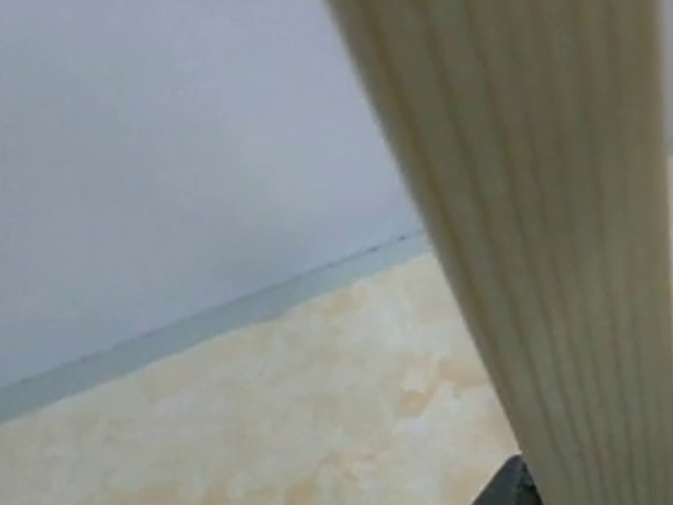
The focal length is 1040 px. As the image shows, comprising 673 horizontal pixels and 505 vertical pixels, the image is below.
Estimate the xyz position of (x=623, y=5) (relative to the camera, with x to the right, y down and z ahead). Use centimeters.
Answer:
(1.6, -1.4, 5.8)

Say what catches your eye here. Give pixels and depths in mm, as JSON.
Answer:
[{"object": "rack post", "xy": [516, 140], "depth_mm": 63}]

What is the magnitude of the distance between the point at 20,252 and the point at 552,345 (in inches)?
15.70

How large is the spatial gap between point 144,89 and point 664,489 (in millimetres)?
322

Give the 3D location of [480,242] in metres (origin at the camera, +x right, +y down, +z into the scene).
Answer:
(0.010, -0.001, 0.070)

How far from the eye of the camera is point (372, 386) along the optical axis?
45.8cm

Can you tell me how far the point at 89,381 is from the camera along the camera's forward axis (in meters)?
0.507

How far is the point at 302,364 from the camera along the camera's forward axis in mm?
474

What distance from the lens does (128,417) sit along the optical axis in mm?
486

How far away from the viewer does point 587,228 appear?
0.233ft

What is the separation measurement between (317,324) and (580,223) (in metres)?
0.413

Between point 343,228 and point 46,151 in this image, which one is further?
point 343,228

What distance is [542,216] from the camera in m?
0.069

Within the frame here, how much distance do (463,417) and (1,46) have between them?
21.4 cm

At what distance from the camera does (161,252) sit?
1.556 ft

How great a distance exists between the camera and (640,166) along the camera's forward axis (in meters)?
0.068
